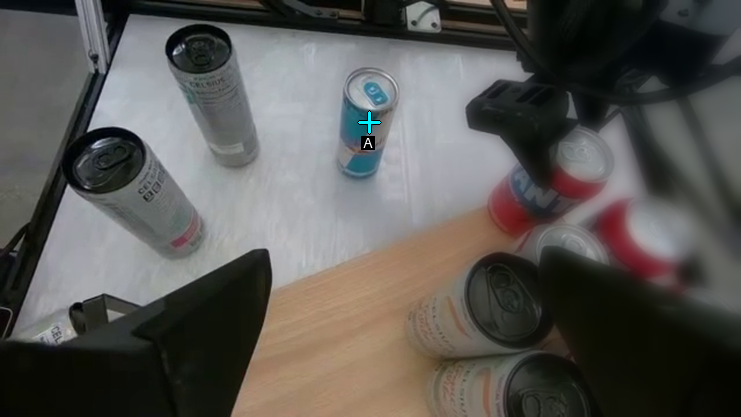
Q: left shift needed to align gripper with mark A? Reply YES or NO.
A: YES
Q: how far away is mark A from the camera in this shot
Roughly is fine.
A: about 35 cm
